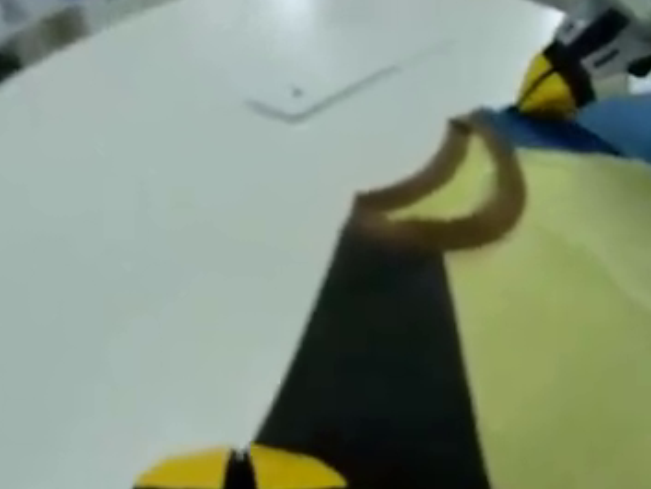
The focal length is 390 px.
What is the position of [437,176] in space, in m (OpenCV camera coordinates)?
(0.068, -0.040, 0.224)

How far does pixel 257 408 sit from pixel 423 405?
2.46 inches

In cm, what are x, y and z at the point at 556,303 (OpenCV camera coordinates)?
(11.2, 2.4, 16.2)

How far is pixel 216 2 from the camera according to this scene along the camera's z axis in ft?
1.924

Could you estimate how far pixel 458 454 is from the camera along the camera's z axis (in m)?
0.118

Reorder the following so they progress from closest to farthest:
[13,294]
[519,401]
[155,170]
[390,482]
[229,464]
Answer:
[229,464] → [390,482] → [519,401] → [13,294] → [155,170]

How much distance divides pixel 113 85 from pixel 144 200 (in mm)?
235

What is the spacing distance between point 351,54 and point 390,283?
279 millimetres

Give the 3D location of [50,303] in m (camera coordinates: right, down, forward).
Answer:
(-0.144, 0.029, 0.169)

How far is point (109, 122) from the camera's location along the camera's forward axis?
0.299m

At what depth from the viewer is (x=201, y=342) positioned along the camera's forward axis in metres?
0.156

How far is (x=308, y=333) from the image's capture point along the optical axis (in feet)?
0.519

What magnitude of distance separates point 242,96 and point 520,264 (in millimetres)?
243

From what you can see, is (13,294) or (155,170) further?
(155,170)

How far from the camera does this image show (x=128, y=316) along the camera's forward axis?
0.539 feet

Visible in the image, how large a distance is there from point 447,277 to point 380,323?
40 millimetres

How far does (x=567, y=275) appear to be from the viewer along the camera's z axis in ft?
0.568

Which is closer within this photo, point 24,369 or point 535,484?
point 535,484

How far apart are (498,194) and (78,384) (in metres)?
0.239

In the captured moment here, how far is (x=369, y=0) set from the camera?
0.529 m

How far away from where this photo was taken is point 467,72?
0.337 meters

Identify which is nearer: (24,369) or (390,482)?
(390,482)

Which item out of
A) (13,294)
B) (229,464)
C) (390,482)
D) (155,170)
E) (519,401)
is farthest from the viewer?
(155,170)
